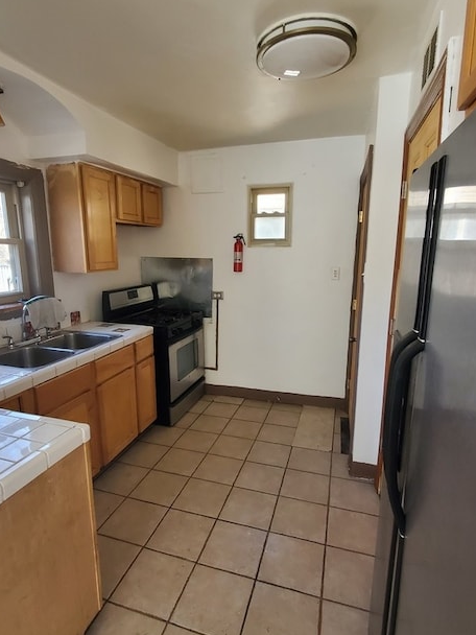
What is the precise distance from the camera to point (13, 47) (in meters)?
1.69

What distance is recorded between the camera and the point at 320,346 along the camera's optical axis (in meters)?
3.47

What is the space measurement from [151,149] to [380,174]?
75.1 inches

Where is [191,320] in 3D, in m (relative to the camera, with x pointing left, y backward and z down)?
(0.46, -3.57, 0.03)

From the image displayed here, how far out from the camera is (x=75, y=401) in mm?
2092

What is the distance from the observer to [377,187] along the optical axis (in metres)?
2.15

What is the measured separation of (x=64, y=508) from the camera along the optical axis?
1207 mm

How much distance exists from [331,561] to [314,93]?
257 centimetres

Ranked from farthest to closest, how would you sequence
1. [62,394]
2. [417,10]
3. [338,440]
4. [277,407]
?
[277,407] → [338,440] → [62,394] → [417,10]

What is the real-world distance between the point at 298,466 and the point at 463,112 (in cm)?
225

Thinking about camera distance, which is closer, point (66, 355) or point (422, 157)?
point (422, 157)

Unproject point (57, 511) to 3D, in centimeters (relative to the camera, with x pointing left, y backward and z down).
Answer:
(60, -118, 64)

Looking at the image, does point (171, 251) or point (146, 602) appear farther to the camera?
point (171, 251)

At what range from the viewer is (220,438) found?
9.74 ft

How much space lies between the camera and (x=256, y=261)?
11.4 ft

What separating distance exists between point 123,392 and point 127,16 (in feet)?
6.82

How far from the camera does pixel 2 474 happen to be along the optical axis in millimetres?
992

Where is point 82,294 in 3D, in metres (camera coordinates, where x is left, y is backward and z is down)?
(1.30, -2.99, -0.19)

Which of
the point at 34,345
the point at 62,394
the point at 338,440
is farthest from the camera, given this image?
the point at 338,440

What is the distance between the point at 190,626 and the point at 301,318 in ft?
8.15

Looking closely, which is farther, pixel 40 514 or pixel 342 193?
pixel 342 193

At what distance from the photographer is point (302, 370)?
355 cm

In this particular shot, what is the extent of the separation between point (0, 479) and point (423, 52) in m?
2.32
